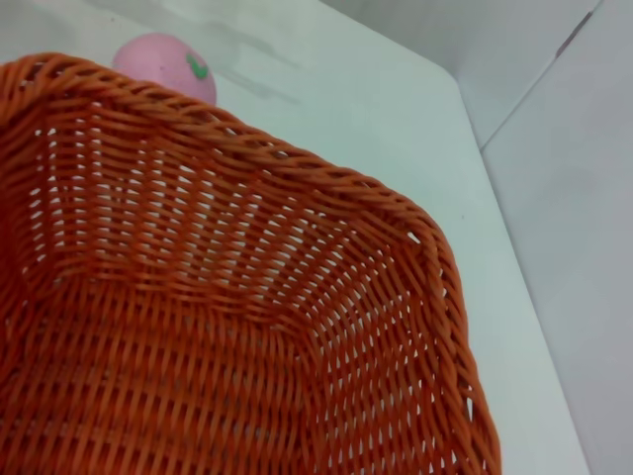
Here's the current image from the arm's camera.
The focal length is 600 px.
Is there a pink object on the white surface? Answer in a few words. Yes, behind the basket.
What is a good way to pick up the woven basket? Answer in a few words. Grip it by its rim.
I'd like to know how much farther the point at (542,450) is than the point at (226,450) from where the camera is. about 8.7 centimeters
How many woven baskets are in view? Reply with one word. One
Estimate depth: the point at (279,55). about 52.0 centimeters
